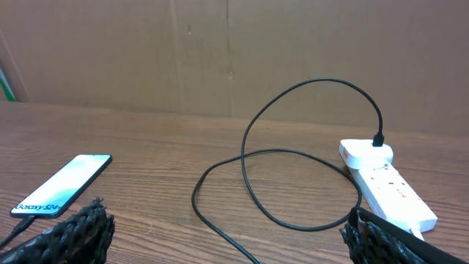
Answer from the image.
In the photo, the phone is found to the left of the gripper.
In the photo, the socket is found to the right of the gripper.
The phone lies ahead of the gripper tips, along the gripper axis, by 24.6 centimetres.
